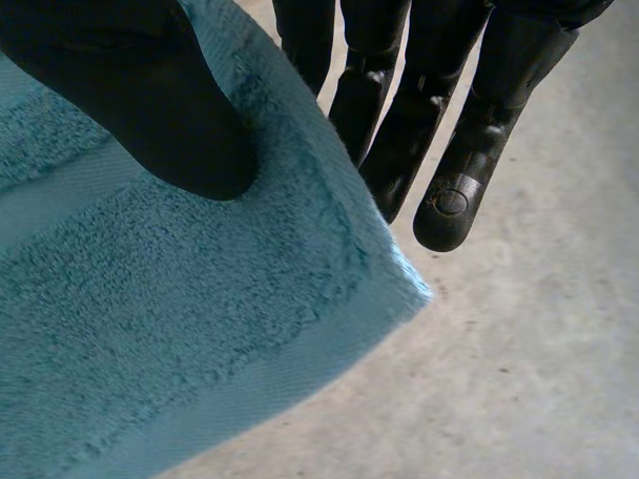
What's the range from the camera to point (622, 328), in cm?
78.4 centimetres
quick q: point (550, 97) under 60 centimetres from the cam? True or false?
False
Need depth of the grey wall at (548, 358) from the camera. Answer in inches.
28.3 inches
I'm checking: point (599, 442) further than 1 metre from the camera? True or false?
False
